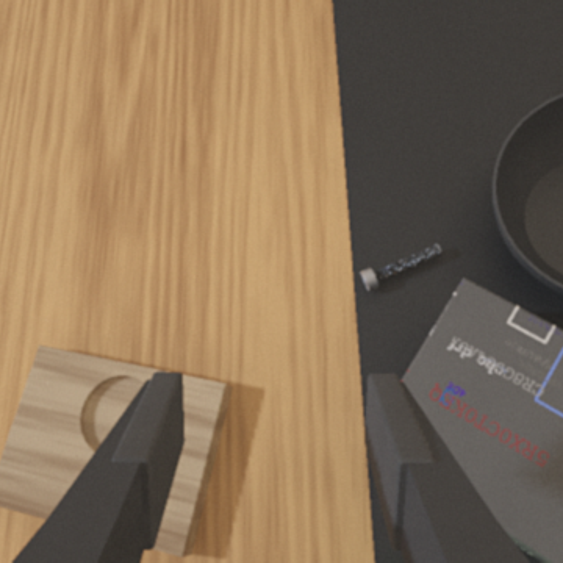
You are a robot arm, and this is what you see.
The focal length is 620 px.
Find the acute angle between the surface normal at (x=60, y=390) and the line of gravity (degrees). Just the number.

0

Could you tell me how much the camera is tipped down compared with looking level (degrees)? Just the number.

69

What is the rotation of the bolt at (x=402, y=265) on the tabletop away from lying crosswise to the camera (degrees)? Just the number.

21

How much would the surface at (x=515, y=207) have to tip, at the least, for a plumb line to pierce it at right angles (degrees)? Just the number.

47

